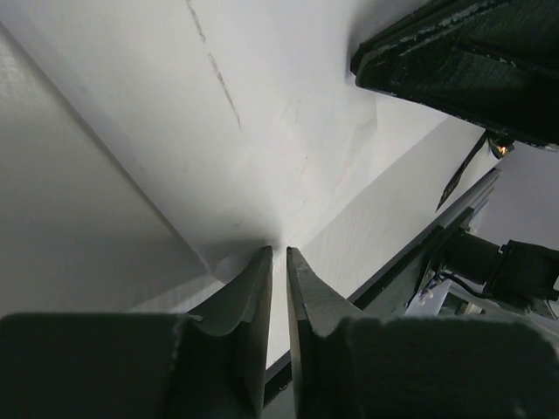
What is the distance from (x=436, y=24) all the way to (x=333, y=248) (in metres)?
0.128

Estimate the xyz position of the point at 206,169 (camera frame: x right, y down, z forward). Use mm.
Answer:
(-23, -14, 104)

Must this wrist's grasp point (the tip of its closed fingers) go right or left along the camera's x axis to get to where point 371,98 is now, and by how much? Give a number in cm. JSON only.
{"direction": "right", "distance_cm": 4.4}

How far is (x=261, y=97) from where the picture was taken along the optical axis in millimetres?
107

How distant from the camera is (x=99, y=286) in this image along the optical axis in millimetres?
94

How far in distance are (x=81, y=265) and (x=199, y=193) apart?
38mm

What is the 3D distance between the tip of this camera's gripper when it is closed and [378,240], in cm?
14.1

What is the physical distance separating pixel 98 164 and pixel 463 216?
0.554m

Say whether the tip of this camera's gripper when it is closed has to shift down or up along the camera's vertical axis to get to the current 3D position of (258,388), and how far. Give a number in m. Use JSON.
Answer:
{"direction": "down", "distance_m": 0.033}

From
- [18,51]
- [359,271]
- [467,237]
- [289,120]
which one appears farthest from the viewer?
[467,237]

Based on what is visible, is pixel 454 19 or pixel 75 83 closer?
pixel 75 83

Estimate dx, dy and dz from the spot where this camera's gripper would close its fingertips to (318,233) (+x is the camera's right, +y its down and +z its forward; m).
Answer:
(0.021, -0.007, 0.032)

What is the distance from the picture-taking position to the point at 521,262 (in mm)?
428

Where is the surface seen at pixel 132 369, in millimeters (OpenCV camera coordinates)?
(-13, 14, 30)

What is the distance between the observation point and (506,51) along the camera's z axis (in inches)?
4.34

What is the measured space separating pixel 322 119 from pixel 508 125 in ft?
0.226

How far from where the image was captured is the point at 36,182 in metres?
0.071

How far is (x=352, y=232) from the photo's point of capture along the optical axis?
218 mm

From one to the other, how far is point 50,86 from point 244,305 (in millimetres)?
62

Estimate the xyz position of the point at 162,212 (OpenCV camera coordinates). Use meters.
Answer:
(-0.034, -0.001, 0.099)

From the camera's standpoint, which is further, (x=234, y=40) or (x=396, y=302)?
(x=396, y=302)

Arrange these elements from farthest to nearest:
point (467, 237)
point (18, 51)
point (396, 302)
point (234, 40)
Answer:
point (467, 237), point (396, 302), point (234, 40), point (18, 51)

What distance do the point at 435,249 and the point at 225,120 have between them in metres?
0.414

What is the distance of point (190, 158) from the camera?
98 millimetres

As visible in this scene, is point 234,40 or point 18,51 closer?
point 18,51

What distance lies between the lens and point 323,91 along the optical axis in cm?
12.9

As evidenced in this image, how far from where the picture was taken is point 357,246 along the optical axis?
9.33 inches
